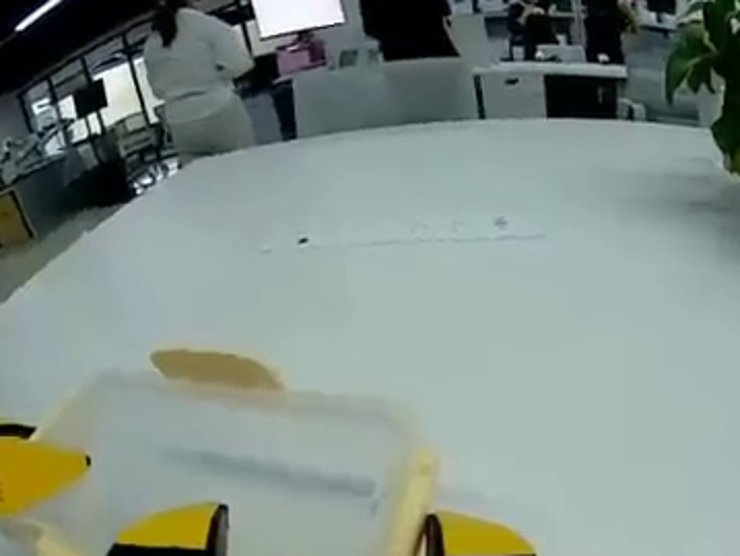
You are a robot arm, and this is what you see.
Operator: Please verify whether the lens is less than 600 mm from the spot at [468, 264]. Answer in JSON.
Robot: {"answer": true}
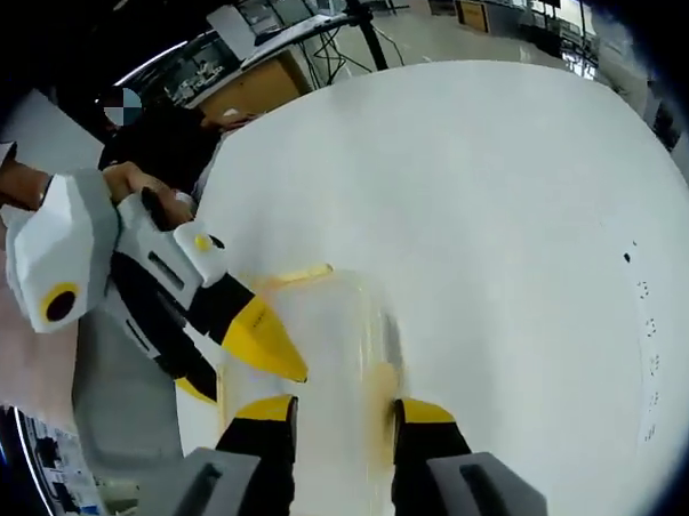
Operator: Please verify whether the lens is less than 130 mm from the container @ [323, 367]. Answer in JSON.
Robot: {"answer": false}
